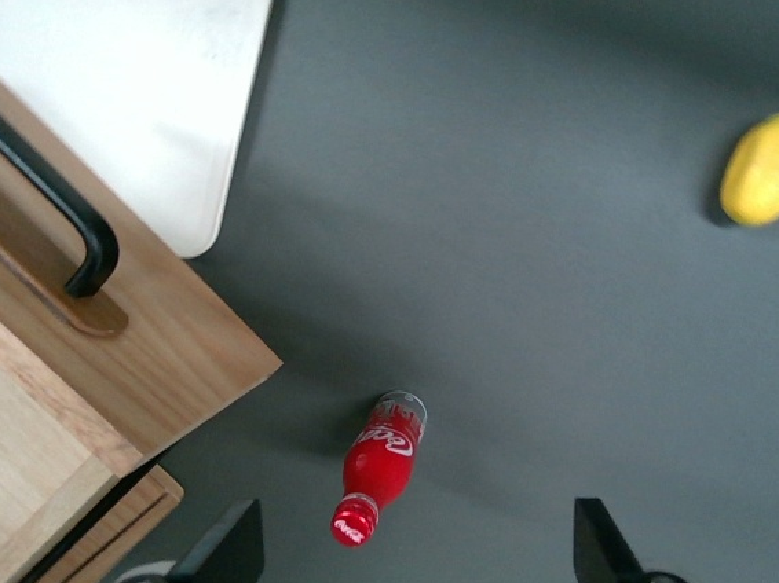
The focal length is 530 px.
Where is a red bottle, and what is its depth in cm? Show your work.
Position in the image: (377, 469)
Edge pixels: (346, 454), (407, 484)
Span in pixels = √((407 − 346)² + (484 − 454)²) = 68 px
True span ≈ 5.2 cm
Distance = focal length × true span ÷ span in pixels = 530 × 5.2 ÷ 68 = 40.5 cm
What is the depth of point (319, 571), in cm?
57.4
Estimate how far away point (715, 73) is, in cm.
43.6
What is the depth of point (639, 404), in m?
0.506
